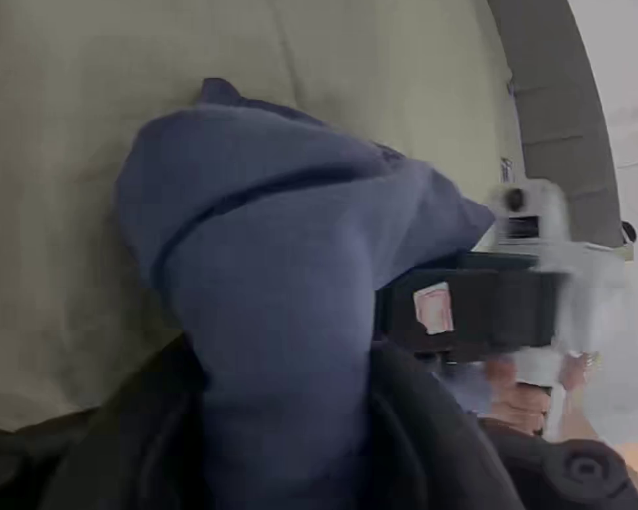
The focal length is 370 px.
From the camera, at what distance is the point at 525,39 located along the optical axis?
0.905 metres

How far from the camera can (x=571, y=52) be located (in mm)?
846

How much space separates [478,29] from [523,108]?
350 mm

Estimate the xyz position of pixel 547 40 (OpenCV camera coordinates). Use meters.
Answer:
(0.724, -0.602, 0.873)

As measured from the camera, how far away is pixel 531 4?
2.866ft

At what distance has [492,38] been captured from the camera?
0.833 metres

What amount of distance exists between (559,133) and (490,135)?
1.562ft

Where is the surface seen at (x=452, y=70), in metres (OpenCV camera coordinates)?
(0.181, -0.231, 0.426)

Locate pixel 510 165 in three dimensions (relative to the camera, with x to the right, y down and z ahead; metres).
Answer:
(0.452, -0.188, 0.789)

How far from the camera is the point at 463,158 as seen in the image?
1.353 ft

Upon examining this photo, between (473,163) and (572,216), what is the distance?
0.685 m

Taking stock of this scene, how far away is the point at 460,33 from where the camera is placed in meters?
0.516

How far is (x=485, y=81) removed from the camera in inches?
26.33

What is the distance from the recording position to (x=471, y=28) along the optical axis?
62.2 centimetres

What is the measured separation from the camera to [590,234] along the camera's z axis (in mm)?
903
